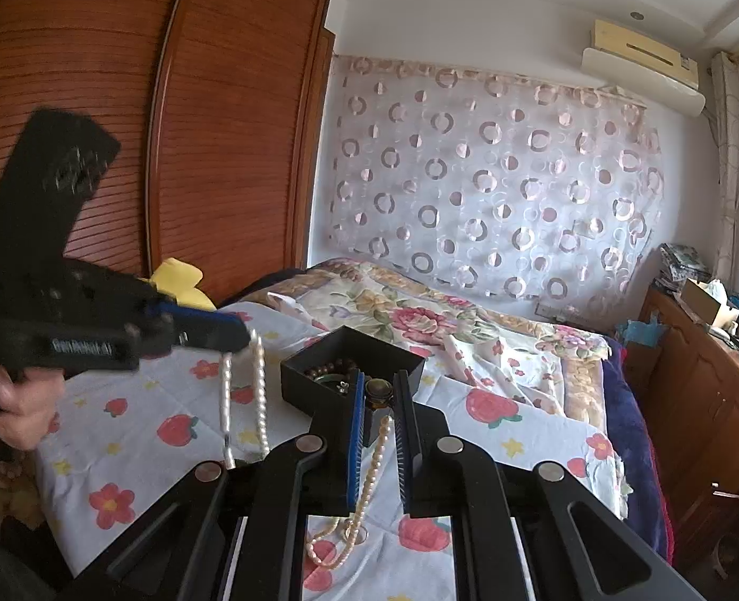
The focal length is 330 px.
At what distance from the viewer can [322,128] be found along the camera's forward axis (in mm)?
2183

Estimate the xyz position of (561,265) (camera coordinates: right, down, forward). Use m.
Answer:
(1.208, -0.222, 1.800)

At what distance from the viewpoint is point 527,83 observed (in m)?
1.524

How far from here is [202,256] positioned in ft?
3.370

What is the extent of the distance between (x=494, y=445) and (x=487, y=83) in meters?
2.092

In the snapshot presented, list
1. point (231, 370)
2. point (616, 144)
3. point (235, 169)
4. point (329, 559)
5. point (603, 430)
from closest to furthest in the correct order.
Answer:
point (329, 559), point (231, 370), point (603, 430), point (235, 169), point (616, 144)

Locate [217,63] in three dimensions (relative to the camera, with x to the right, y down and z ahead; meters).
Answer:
(-0.496, -0.758, 0.759)

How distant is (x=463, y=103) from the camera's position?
1.743 m

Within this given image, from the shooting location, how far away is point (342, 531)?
9.10 inches

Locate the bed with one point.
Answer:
[287,431]

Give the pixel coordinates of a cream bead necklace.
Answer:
(364, 489)

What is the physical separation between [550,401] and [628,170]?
1.642 m

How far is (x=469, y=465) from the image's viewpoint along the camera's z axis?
69 mm

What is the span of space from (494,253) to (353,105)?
1.421 metres

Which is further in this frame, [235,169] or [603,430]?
[235,169]

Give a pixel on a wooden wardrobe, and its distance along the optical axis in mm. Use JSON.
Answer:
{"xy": [141, 127], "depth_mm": 660}

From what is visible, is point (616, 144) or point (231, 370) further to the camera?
point (616, 144)

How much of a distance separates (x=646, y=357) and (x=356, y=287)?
158.9cm

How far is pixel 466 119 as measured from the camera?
1.770m

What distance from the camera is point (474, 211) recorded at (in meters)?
1.948
